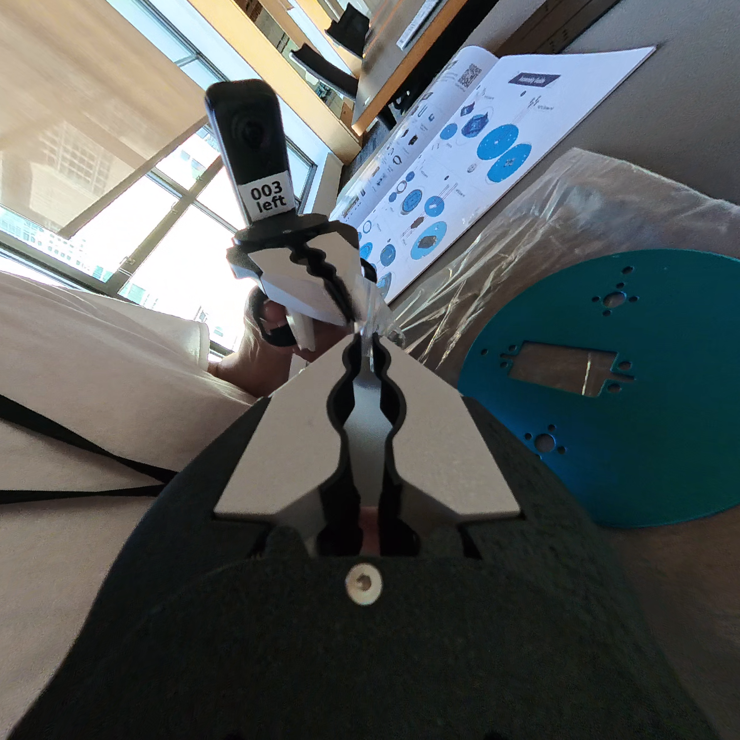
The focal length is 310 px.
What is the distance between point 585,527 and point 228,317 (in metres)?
2.547

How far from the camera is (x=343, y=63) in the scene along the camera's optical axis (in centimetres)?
461.3

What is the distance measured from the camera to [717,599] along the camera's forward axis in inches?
3.22

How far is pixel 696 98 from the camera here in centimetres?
15.0

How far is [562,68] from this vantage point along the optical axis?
0.244 m

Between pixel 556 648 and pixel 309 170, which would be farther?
pixel 309 170

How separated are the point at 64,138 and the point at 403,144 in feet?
7.836

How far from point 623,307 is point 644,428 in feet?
0.175

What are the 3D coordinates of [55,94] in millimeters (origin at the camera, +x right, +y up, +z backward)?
(-1808, 1585, -1784)

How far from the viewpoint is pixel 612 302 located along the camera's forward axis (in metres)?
0.136

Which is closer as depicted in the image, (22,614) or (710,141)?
(710,141)

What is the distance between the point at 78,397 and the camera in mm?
232

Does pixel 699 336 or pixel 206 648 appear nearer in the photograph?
pixel 206 648

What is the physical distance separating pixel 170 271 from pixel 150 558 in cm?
253.8

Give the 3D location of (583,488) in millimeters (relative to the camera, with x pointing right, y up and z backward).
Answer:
(78, -43, -113)

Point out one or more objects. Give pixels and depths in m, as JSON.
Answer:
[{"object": "bag", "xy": [374, 316], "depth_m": 0.145}, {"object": "disc", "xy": [620, 400], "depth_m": 0.117}]

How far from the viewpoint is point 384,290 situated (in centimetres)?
29.9

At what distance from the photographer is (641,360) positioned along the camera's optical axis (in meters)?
0.118
